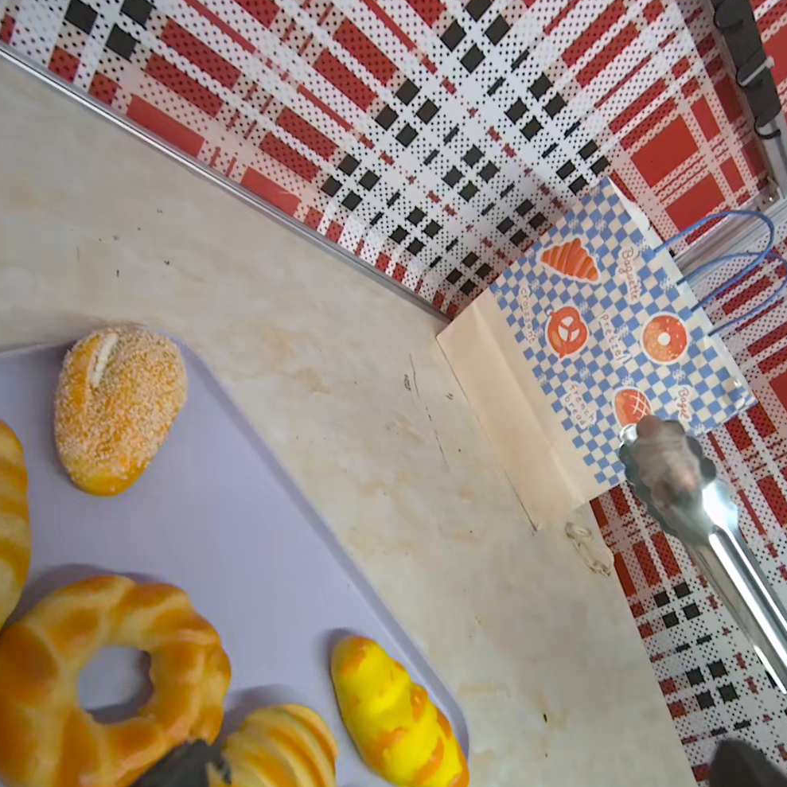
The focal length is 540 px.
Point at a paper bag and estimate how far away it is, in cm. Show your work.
Position in the image: (578, 348)
Endpoints: (477, 416), (688, 286)
Span in the image = √((688 - 477)² + (416 - 286)²) = 248 px
Physical span ≈ 27.8 cm
Distance from the camera = focal length · physical span / span in the image = 540 · 27.8 / 248 = 60.5 cm
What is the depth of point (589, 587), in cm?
71.3
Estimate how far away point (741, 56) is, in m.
0.568
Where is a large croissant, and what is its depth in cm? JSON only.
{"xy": [282, 749], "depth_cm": 28.2}
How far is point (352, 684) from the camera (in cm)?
35.3
